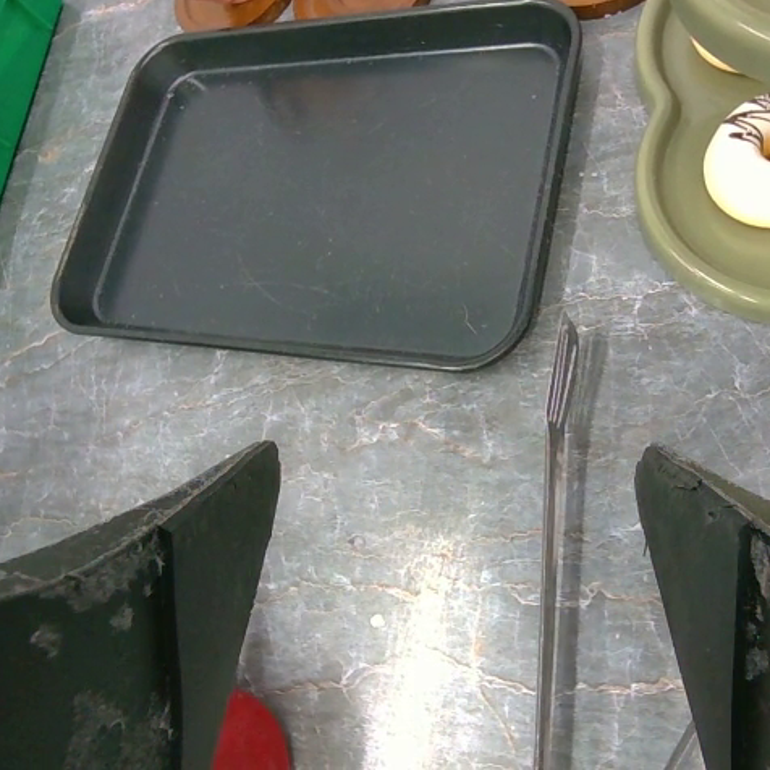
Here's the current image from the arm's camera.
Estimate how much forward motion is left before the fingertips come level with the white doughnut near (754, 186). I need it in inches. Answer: Something like 7.1 inches.
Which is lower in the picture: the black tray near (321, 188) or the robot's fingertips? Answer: In the picture, the robot's fingertips appear lower than the black tray near (321, 188).
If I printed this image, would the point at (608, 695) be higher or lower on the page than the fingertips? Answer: The point at (608, 695) is lower in the image.
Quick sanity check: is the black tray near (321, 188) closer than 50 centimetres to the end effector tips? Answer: yes
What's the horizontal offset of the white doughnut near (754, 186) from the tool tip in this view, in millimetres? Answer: 143 millimetres right, approximately.
